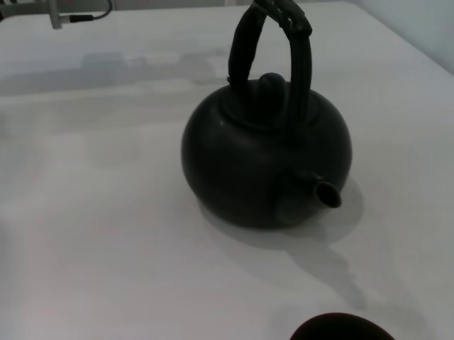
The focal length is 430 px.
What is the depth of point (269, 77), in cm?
28.1
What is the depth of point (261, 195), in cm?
27.6
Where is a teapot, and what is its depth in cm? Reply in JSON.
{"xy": [266, 159], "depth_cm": 27.2}
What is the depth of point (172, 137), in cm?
41.6
